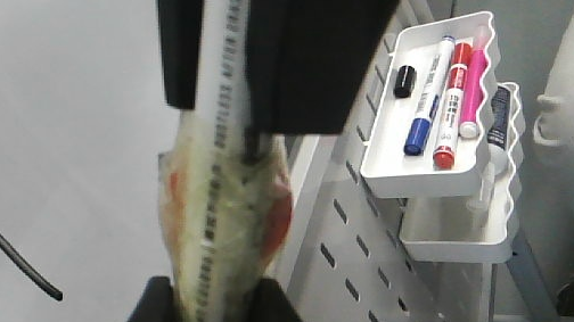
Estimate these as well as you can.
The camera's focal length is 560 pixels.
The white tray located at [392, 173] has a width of 97 millimeters.
